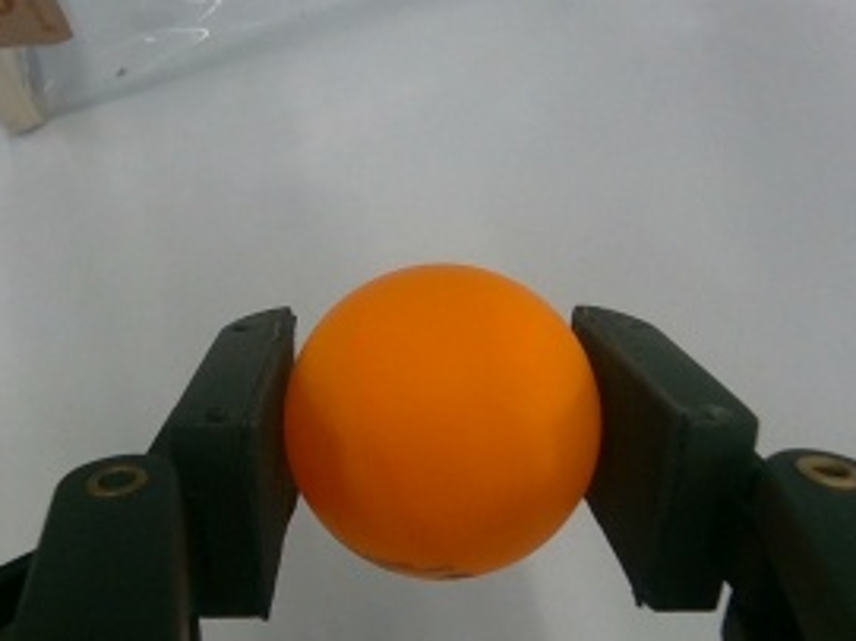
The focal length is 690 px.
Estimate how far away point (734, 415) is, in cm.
7.5
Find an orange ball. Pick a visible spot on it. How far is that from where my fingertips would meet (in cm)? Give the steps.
Where the fingertips would meet: pixel (438, 418), depth ~ 11.2 cm
Orange ball: pixel (443, 399), depth ~ 8.4 cm
Forward = object depth - fingertip depth = 8.4 - 11.2 = -2.8 cm
Right of the fingertips ~ -0.2 cm
Down from the fingertips ~ -0.4 cm
Total distance = sqrt(forward**2 + right**2 + down**2) = sqrt((-2.8)**2 + (-0.2)**2 + (-0.4)**2) = 2.8 cm
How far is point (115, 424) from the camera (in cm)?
17.7
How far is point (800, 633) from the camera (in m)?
0.066
